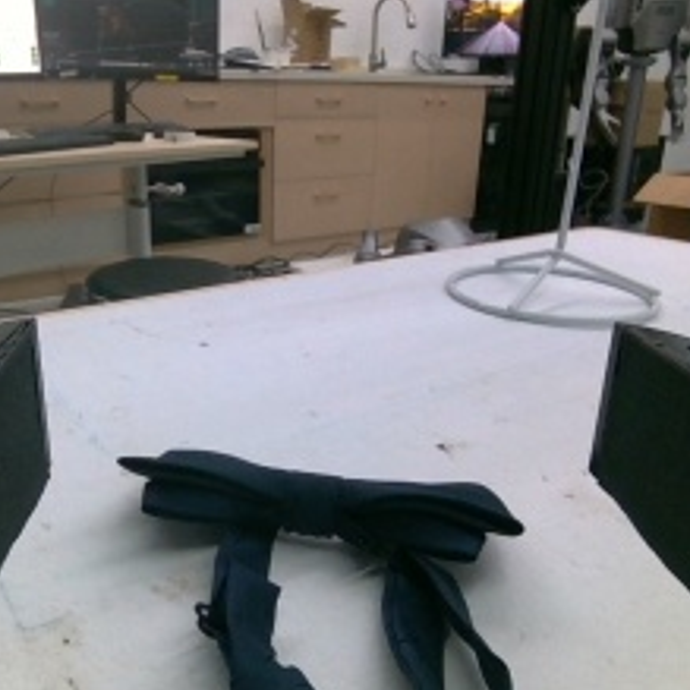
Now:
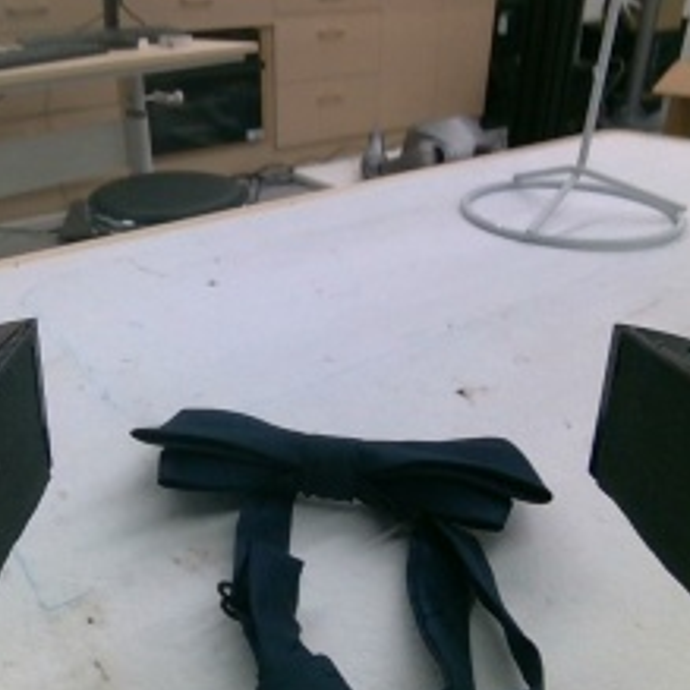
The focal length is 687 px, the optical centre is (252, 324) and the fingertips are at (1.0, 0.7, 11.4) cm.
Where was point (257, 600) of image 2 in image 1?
[233, 618]
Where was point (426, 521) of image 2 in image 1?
[403, 554]
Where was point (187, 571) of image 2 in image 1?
[165, 599]
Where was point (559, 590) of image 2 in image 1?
[533, 626]
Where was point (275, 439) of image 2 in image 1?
[258, 475]
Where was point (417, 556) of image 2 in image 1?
[392, 588]
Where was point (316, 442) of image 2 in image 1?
[298, 479]
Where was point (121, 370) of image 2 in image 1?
[111, 417]
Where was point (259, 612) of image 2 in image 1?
[235, 626]
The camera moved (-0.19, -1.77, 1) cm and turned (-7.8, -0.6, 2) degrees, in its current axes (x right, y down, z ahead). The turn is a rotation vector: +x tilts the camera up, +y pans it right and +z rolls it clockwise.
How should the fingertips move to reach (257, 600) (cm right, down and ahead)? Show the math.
In image 1: (233, 618)
Lens distortion: small
Corrected for the turn = (233, 618) rotated by (7.8, 0.6, -2) degrees = (249, 513)
Shift in y = 513 - 600 = -87 px
Pixels from centre = 513 - 324 = 189 px
Depth = (focal length * move down - pixels from centre * move ahead) / shift = (687 * (-1.77) - 189 * 1) / (-87) = (-1215.99 - 189) / (-87) = -1404.99 / (-87) = 16.1 cm
Right of the camera = (x - centre x) * depth / focal length = (257 - 252) * 16.1 / 687 = 0.1 cm
Down from the camera = (y - centre y) * depth / focal length = (600 - 324) * 16.1 / 687 = 6.5 cm
Offset = (right, down, depth) - fingertips = (0.1, 6.5, 16.1) - (1.0, 0.7, 11.4) = (-0.9, 5.8, 4.7) cm
Between the fingers? no
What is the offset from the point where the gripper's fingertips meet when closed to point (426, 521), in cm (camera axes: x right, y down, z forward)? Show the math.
In image 1: (403, 554)
Lens distortion: small
Corrected for the turn = (403, 554) rotated by (7.8, 0.6, -2) degrees = (411, 449)
Shift in y = 449 - 521 = -72 px
Pixels from centre = 449 - 324 = 125 px
Depth = (focal length * move down - pixels from centre * move ahead) / shift = (687 * (-1.77) - 125 * 1) / (-72) = (-1215.99 - 125) / (-72) = -1340.99 / (-72) = 18.6 cm
Right of the camera = (x - centre x) * depth / focal length = (426 - 252) * 18.6 / 687 = 4.7 cm
Down from the camera = (y - centre y) * depth / focal length = (521 - 324) * 18.6 / 687 = 5.3 cm
Offset = (right, down, depth) - fingertips = (4.7, 5.3, 18.6) - (1.0, 0.7, 11.4) = (3.7, 4.6, 7.2) cm
Between the fingers? no
